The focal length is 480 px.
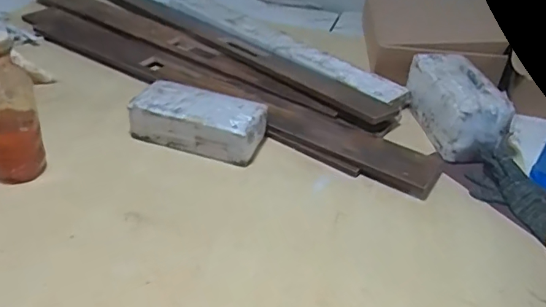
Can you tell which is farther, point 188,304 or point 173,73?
point 173,73

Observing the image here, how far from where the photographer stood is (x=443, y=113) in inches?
30.05

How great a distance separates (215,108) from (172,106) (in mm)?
67

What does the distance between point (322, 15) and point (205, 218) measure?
90.0cm

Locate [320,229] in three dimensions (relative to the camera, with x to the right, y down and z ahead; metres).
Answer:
(0.063, 0.101, 0.627)

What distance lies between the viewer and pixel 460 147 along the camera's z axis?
2.496 ft

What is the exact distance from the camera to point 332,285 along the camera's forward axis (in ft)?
1.823

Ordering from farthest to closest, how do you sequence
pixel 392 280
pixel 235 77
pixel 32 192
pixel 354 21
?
pixel 354 21 > pixel 235 77 > pixel 32 192 > pixel 392 280

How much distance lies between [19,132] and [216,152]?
0.882 feet

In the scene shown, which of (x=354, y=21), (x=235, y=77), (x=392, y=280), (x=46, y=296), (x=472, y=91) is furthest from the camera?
(x=354, y=21)

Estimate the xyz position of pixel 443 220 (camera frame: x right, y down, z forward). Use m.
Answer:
(0.243, 0.095, 0.682)

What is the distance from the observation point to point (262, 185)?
2.284ft

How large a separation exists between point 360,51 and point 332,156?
53.5 cm

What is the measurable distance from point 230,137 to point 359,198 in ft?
0.688

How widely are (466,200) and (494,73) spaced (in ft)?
1.204

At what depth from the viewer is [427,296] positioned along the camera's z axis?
1.859ft

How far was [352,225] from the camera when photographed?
2.122 ft

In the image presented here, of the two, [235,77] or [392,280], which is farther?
[235,77]

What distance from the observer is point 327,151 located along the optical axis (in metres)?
0.756

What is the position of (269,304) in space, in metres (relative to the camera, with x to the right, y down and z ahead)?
(-0.004, 0.167, 0.527)

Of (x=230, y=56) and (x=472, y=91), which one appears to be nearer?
(x=472, y=91)

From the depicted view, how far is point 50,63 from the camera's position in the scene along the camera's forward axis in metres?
0.931

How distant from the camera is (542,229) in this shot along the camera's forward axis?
2.131 feet
